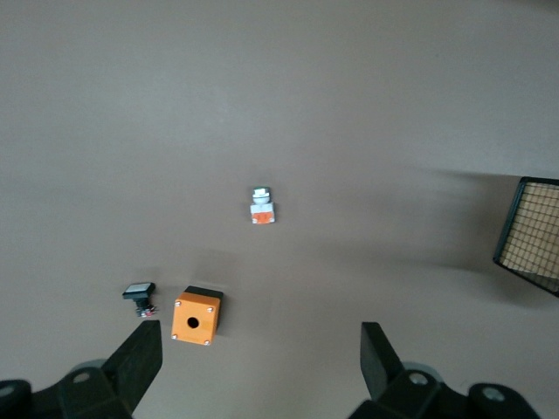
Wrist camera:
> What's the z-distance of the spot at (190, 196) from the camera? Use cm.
61.7 cm
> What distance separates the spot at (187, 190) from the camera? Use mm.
615 mm
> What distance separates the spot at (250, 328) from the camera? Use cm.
65.6 cm
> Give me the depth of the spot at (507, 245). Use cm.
58.6 cm
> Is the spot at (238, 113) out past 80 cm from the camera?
no
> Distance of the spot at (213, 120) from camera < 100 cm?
yes
